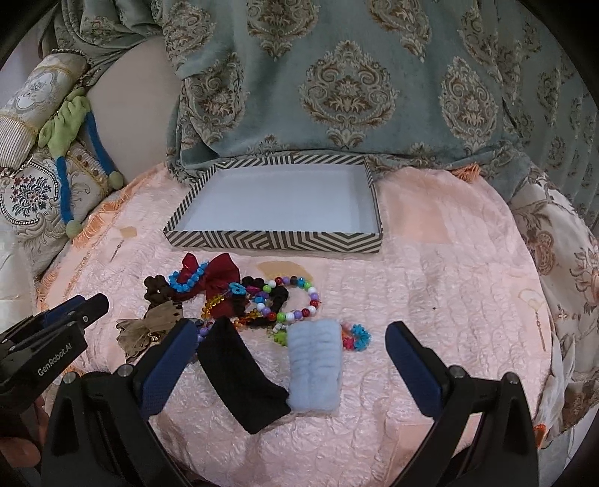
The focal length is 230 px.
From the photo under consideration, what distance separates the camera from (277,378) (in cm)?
19.5

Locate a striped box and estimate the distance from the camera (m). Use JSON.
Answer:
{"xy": [273, 239], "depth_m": 0.298}

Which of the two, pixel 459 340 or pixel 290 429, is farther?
pixel 459 340

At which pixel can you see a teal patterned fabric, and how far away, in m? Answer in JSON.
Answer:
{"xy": [347, 89], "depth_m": 0.377}

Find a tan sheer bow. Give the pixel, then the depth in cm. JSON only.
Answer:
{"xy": [146, 330], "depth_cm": 22.1}

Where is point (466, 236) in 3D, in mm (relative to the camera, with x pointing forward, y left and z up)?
(286, -284, 31)

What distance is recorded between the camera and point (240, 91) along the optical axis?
40.3 centimetres

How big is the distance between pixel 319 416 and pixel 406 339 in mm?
132

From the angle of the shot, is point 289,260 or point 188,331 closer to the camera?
point 188,331

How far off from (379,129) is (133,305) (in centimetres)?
55.0

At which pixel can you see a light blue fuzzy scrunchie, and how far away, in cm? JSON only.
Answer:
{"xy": [314, 367], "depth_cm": 16.6}

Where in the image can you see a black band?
(239, 381)

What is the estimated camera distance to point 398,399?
16.0cm

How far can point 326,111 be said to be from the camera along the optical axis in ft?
1.340

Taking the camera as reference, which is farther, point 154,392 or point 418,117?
point 418,117

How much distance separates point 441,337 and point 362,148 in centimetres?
39.1

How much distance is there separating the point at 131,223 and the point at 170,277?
267 mm

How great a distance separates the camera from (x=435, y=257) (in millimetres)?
267

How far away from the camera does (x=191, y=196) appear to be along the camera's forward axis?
402 millimetres

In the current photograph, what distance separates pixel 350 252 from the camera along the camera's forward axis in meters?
0.296

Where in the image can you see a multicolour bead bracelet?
[299,299]

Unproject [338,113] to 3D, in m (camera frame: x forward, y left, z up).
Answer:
(0.409, -0.103, 0.299)

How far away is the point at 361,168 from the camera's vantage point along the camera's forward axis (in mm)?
411
